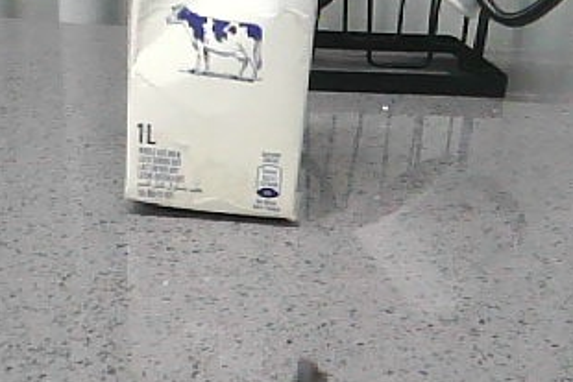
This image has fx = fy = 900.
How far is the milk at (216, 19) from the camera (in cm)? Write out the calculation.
Physical span ≈ 7.1 cm
Edges: (130, 10), (312, 29)
Apparent span = √((312 − 130)² + (29 − 10)²) = 183 px
Depth = focal length × physical span ÷ apparent span = 900 × 7.1 ÷ 183 = 34.9 cm
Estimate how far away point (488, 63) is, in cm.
64.9
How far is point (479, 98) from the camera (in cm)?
61.0
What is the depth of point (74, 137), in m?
0.479
